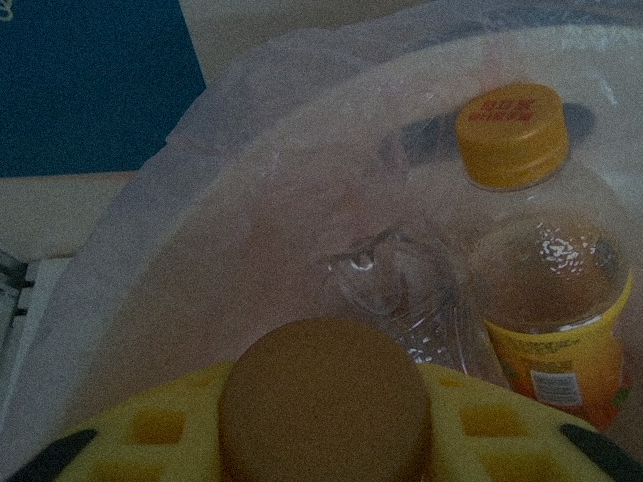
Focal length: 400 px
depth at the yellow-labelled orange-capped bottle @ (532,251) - 14.4 centimeters
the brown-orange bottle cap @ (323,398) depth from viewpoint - 7.2 centimeters
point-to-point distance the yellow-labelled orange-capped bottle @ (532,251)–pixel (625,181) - 5.3 centimeters
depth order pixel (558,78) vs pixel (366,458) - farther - pixel (558,78)
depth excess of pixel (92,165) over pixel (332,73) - 18.6 centimeters
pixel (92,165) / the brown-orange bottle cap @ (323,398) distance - 28.8 centimeters
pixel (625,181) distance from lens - 15.6 centimeters
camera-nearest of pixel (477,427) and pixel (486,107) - pixel (477,427)
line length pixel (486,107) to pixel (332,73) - 5.0 centimeters
